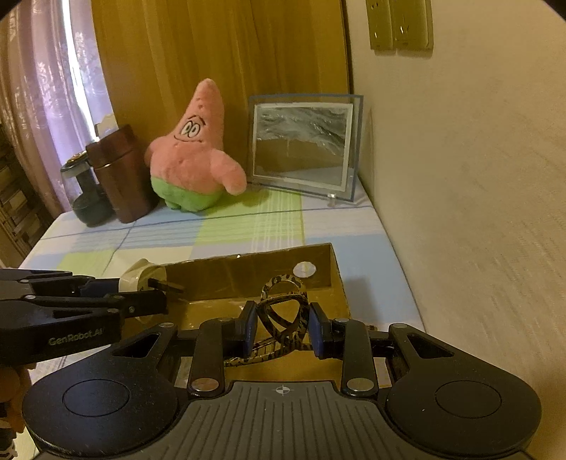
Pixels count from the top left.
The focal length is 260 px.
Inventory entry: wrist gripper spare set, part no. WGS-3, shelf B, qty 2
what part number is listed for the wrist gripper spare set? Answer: WGS-3
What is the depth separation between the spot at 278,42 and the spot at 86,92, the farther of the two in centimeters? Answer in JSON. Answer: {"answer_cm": 66.3}
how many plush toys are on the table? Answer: There is one plush toy on the table.
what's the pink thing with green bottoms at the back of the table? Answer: A Patrick Star plush toy
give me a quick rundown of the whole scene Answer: A black gripper is holding a patterned loop of fabric over an open brown box on a table with a striped cover. Behind the box are a pink plush, two dark containers and a framed picture. There's a plain wall with switches on the right and curtains at the back left.
